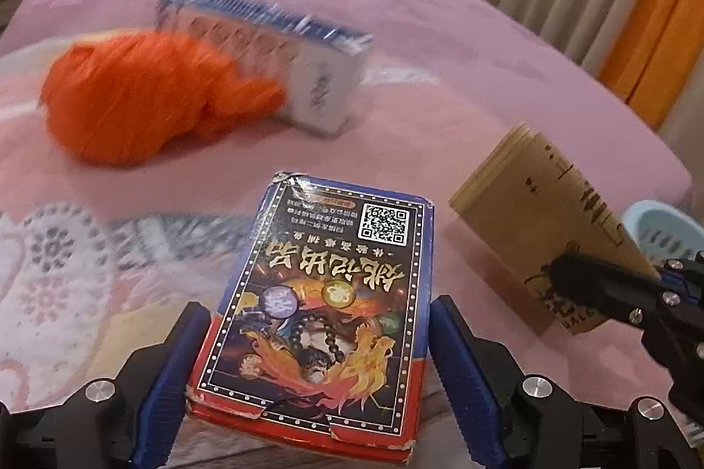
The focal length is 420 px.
Which way, closer to the camera or farther from it, must the crumpled orange plastic bag seen at (137,101) be carried to arrive at the flat blue-and-red printed cardboard box seen at (322,311)? closer
Looking at this image, is the crumpled orange plastic bag seen at (137,101) placed to the right or the left of the white-and-blue carton seen at (279,61)? left
If the gripper picked up the flat blue-and-red printed cardboard box seen at (322,311), would it bring it closer to the camera or farther from the camera to place it at the white-and-blue carton seen at (279,61)? farther
